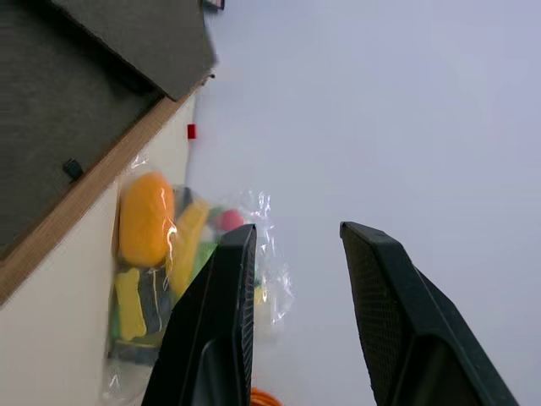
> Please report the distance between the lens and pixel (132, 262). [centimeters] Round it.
about 33 cm
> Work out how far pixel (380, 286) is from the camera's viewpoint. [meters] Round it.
about 0.07 m
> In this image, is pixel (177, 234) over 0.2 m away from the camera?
yes
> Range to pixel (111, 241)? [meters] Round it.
about 0.33 m
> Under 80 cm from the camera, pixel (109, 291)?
yes
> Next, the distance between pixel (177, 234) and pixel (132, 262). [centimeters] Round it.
about 5 cm
